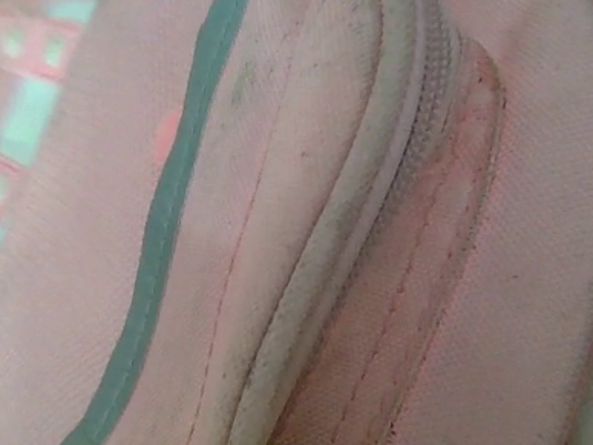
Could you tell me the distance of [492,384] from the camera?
91mm

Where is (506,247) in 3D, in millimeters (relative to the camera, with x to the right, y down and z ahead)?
(32, 4, 98)

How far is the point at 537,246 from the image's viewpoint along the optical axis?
0.096m

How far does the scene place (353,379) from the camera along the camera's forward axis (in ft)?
0.301

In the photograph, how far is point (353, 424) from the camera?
0.091m

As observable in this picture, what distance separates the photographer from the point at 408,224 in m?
0.097

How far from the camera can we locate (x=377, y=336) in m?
0.093

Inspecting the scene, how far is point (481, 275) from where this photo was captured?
9.8 centimetres

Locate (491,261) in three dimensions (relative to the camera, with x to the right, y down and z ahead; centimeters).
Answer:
(3.0, 0.6, 9.8)

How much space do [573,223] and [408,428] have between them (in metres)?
0.040

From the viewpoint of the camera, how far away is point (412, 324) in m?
0.095

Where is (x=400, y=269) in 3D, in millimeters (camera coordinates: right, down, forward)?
(16, 7, 96)

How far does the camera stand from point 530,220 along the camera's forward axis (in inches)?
3.87
